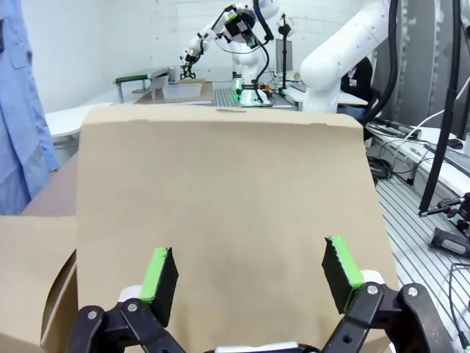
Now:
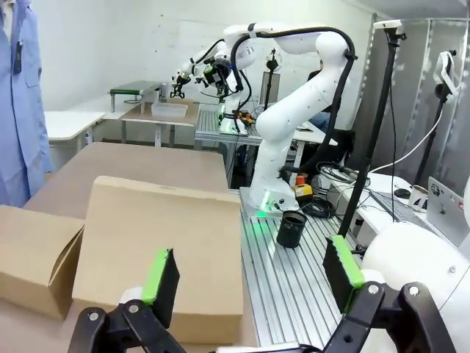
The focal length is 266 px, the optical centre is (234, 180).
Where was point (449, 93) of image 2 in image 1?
out of view
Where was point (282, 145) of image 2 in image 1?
[331, 97]
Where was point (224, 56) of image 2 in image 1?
[245, 7]
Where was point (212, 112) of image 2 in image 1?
[227, 89]
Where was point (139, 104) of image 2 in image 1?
[148, 91]
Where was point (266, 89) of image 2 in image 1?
[281, 56]
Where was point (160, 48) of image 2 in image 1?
[161, 34]
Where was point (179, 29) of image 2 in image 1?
[178, 11]
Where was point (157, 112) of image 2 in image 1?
[170, 96]
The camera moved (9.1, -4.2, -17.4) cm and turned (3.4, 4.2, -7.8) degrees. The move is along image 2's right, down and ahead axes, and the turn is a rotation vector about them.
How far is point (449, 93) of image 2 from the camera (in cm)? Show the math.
Same point in image 1: out of view, so can't triangulate
Depth by eye ~ 109.4 cm
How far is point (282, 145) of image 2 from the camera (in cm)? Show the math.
Same point in image 1: (331, 97)
Lens distortion: too large to triangulate
Depth by eye ~ 91.4 cm
